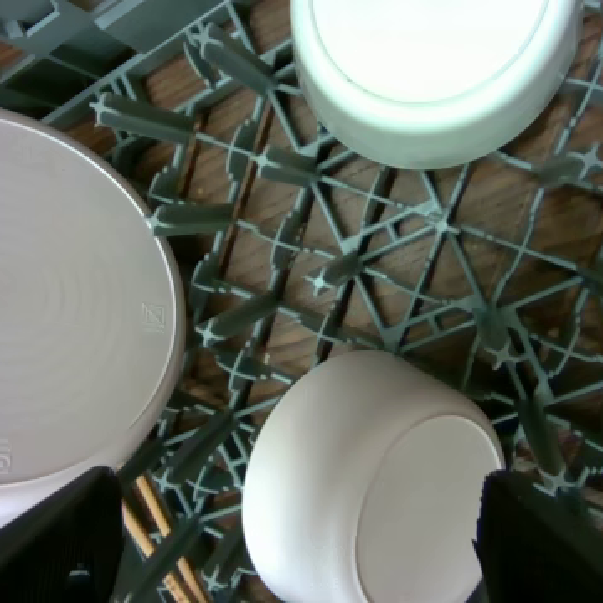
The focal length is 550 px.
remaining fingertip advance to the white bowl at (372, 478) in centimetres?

7.6 centimeters.

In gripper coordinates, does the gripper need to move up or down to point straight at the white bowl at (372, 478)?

Down.

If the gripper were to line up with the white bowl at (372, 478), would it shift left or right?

Right.

